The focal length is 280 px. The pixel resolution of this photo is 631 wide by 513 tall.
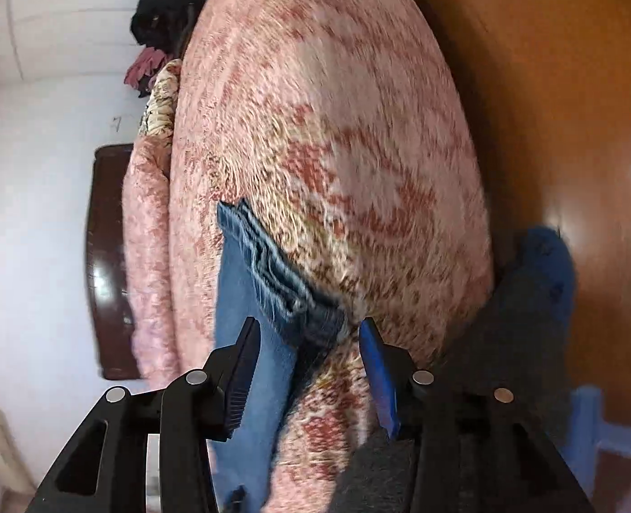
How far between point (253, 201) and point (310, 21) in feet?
0.494

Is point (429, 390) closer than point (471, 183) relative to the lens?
Yes

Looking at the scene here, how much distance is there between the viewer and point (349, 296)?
5.77 inches

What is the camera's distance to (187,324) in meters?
0.582

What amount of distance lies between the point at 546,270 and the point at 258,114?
447 millimetres

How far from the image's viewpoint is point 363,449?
0.128 metres

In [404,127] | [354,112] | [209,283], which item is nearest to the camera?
[354,112]

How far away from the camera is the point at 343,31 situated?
0.176 m

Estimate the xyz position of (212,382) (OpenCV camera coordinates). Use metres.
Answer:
(-0.031, 0.038, 0.075)

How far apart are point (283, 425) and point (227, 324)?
0.431ft

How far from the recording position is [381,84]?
190 millimetres

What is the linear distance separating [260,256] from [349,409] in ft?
0.338

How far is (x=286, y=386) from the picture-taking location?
0.150m

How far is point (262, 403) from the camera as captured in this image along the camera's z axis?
19.0cm

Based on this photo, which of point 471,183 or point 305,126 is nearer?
point 305,126

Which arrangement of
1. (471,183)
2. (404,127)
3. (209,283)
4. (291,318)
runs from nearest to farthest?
(291,318), (404,127), (471,183), (209,283)

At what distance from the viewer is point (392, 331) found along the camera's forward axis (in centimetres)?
16.2

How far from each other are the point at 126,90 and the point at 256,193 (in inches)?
109.24

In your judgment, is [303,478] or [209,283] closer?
[303,478]

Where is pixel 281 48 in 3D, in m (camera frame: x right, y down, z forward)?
(-0.023, -0.148, 0.158)

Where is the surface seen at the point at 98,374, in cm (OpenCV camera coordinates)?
(-169.1, 92.5, 155.3)

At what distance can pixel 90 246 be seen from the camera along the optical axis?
1603 millimetres

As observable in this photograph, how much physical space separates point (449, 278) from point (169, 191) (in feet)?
3.267
